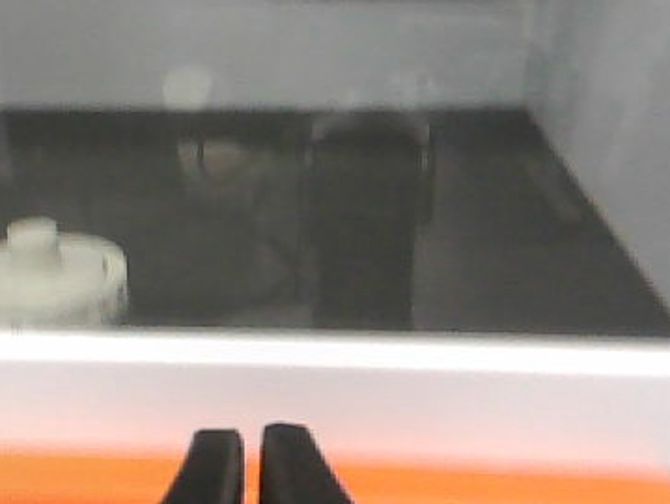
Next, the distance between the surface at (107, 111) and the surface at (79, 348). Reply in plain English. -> Roughly 731 millimetres.
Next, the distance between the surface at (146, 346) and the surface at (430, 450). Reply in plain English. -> Roughly 87 millimetres.
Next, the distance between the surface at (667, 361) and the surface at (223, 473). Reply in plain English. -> Roughly 190 millimetres.
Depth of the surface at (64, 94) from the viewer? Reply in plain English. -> It's about 947 millimetres away.
